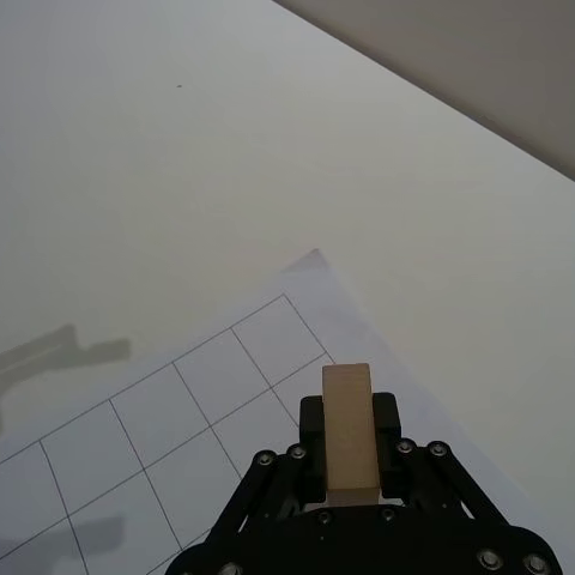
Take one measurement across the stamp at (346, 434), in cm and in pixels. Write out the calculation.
Real size ≈ 1.7 cm
Endpoints: (325, 435), (375, 433)
Size in pixels = sqrt((375 - 325)^2 + (435 - 433)^2) = 50 px
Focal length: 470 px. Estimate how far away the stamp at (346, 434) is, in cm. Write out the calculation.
Depth = focal length * real size / size in pixels = 470 * 1.7 / 50 = 16.0 cm
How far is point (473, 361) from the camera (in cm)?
23.3
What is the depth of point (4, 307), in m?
0.26
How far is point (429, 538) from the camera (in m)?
0.11
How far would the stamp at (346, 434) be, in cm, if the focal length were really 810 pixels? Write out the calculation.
Depth = focal length * real size / size in pixels = 810 * 1.7 / 50 = 27.5 cm
